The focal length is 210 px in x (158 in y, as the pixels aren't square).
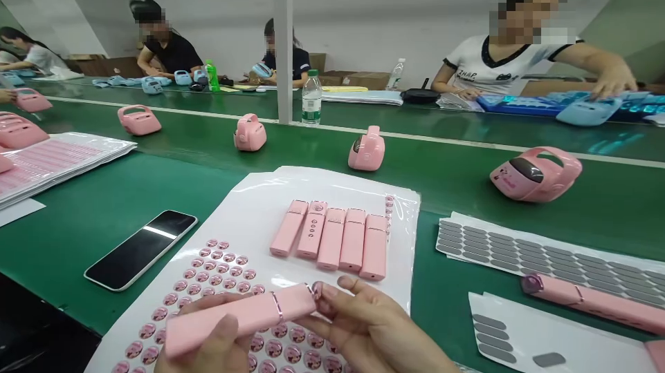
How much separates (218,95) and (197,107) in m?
0.334

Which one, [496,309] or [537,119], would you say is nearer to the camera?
[496,309]

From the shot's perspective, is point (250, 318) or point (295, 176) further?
point (295, 176)

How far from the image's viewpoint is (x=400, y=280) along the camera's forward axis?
321 mm

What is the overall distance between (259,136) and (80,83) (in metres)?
2.246

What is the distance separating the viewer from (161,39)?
1200 mm

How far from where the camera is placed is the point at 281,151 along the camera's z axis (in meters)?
0.671

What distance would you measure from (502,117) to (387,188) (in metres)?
0.888

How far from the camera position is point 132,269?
254 mm

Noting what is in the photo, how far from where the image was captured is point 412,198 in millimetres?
461

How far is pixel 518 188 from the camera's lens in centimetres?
49.6

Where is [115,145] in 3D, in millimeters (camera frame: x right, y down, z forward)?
(-626, -161, 500)

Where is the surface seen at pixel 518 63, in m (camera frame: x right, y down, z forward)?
(0.847, -0.768, 1.200)

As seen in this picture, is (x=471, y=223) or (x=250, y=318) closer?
(x=250, y=318)

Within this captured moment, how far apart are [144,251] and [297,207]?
0.257 meters

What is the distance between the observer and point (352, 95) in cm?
114.4

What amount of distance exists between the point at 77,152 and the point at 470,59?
1766mm

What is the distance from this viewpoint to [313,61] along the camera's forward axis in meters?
2.735

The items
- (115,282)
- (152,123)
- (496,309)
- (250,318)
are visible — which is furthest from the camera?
(152,123)

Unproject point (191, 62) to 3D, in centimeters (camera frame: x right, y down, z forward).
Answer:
(-102.7, -121.4, 136.3)

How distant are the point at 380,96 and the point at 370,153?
0.841 meters

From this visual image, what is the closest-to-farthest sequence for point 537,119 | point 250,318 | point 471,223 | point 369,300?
point 250,318 < point 369,300 < point 471,223 < point 537,119

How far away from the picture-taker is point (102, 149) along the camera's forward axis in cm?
47.6
